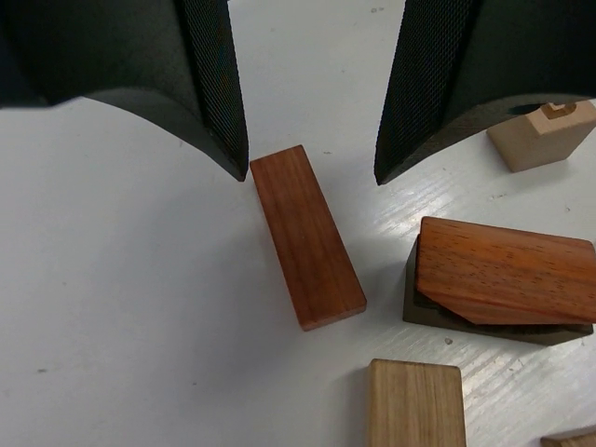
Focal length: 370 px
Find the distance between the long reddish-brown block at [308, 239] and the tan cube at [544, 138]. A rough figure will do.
~12 cm
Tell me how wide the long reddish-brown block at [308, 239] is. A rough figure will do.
~3 cm
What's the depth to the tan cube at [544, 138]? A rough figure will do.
~17 cm
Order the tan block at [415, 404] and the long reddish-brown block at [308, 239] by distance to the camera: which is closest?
the tan block
